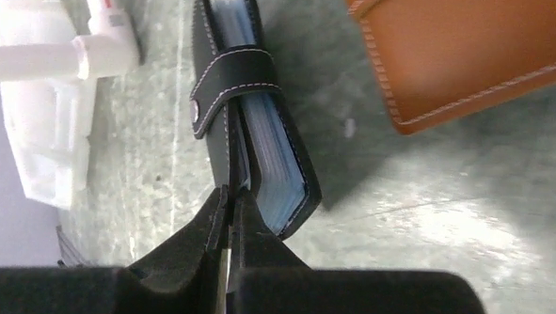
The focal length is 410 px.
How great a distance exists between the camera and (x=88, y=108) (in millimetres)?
456

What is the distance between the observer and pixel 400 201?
0.17 meters

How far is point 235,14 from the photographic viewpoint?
6.75 inches

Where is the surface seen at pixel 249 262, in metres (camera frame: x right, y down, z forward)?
(-0.006, 0.021, 0.080)

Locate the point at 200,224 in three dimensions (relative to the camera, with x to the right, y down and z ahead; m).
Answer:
(-0.020, 0.017, 0.103)

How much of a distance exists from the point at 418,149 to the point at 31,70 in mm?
270

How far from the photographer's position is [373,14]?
0.433 ft

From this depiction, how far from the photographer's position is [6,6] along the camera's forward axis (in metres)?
0.44

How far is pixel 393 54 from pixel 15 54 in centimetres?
26.8

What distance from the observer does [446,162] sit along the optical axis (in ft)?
0.48

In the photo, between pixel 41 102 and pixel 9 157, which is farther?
pixel 9 157

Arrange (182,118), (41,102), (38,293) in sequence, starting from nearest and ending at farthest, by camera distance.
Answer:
1. (38,293)
2. (182,118)
3. (41,102)

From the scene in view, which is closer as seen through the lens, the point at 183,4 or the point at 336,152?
the point at 336,152

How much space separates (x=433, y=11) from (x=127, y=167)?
14.61 inches

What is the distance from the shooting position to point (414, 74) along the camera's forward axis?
0.13 metres

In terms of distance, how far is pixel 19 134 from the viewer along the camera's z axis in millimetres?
466

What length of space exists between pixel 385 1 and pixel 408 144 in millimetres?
55
